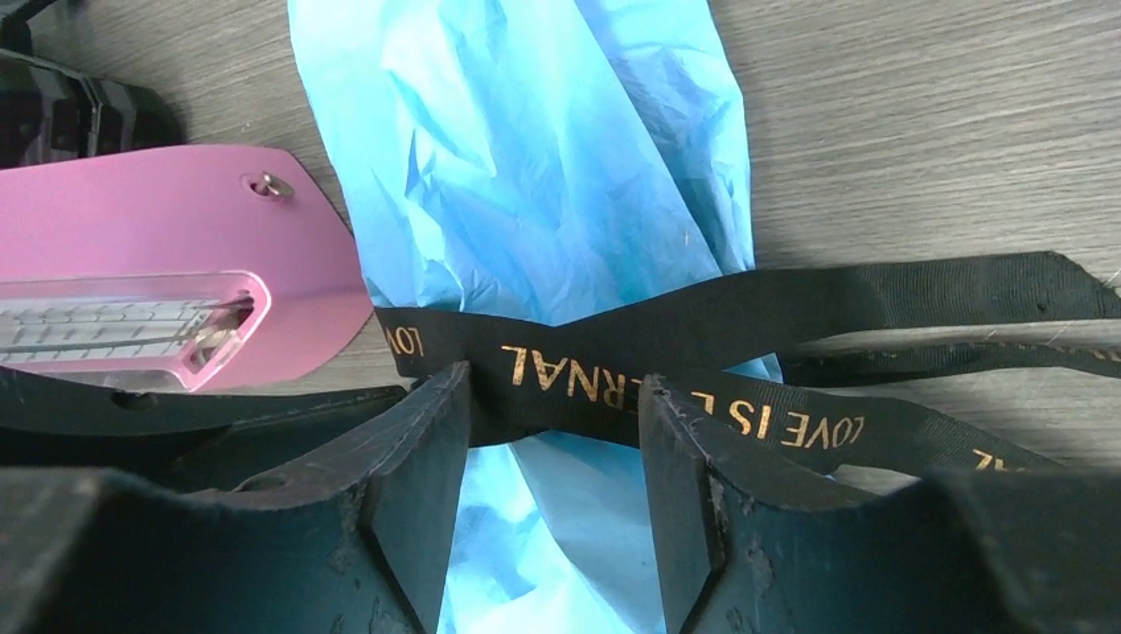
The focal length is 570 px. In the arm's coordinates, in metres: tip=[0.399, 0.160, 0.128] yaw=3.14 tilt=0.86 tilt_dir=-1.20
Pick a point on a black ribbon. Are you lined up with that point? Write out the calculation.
Black ribbon: pixel (742, 337)
Where the gripper would land if lowered straight down: (556, 381)
Error right in the image ≈ 0.044 m
Error up in the image ≈ 0.010 m
Image right, in the arm's axes = (cos(yaw), sin(yaw)) = (cos(3.14), sin(3.14)) = (-1.000, 0.002)
Image up, in the arm's axes = (-sin(yaw), cos(yaw)) = (-0.002, -1.000)
Move = error right × image right + error up × image up = 0.044 × (-1.000, 0.002) + 0.010 × (-0.002, -1.000) = (-0.044, -0.010) m
Target = tip + move = (0.399, 0.160) + (-0.044, -0.010) = (0.355, 0.150) m
Length of the move = √((-0.044)² + (-0.010)²) = 0.045 m
Lined up (within 0.02 m)? 0.045 ≥ 0.02, so no
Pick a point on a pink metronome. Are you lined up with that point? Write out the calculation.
Pink metronome: pixel (159, 270)
Where the gripper would land if lowered straight down: (556, 381)
Error right in the image ≈ -0.166 m
Error up in the image ≈ 0.028 m
Image right, in the arm's axes = (cos(yaw), sin(yaw)) = (cos(3.14), sin(3.14)) = (-1.000, 0.002)
Image up, in the arm's axes = (-sin(yaw), cos(yaw)) = (-0.002, -1.000)
Move = error right × image right + error up × image up = -0.166 × (-1.000, 0.002) + 0.028 × (-0.002, -1.000) = (0.166, -0.028) m
Target = tip + move = (0.399, 0.160) + (0.166, -0.028) = (0.565, 0.132) m
Length of the move = √(0.166² + (-0.028)²) = 0.168 m
Lined up (within 0.02 m)? 0.168 ≥ 0.02, so no
